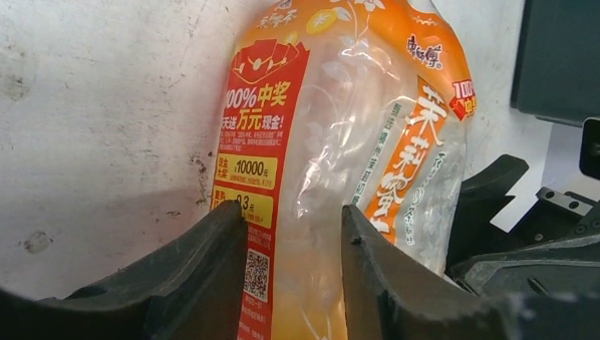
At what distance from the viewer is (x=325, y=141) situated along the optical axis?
0.136 metres

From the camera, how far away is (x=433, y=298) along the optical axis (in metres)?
0.071

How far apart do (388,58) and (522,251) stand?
12.6cm

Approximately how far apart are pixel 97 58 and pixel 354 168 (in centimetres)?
8.8

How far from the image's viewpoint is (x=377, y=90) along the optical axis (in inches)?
5.64

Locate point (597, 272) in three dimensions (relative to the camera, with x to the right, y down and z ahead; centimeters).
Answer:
(14.9, 5.1, 21.4)

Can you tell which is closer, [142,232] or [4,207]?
[4,207]

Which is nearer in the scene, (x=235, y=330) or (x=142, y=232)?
(x=235, y=330)

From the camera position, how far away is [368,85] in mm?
141

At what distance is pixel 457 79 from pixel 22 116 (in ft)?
0.484

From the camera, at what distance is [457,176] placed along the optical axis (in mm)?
180

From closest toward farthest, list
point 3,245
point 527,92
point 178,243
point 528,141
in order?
point 178,243, point 3,245, point 527,92, point 528,141

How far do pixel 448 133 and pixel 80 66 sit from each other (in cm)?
13.0

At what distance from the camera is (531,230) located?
0.969 feet

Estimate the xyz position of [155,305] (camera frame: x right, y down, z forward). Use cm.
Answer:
(-2.1, 2.0, 6.3)

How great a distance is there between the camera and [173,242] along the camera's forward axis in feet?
0.339

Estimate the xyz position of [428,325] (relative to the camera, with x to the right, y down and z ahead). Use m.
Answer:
(0.013, 0.015, 0.042)

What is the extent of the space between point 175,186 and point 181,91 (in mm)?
35

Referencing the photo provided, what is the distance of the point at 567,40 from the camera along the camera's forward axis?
0.429 meters

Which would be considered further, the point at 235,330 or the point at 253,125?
the point at 253,125

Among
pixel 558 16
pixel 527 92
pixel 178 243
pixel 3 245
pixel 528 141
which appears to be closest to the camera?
pixel 178 243

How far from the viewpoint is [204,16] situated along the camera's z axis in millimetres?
160

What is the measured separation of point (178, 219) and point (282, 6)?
8.9 cm
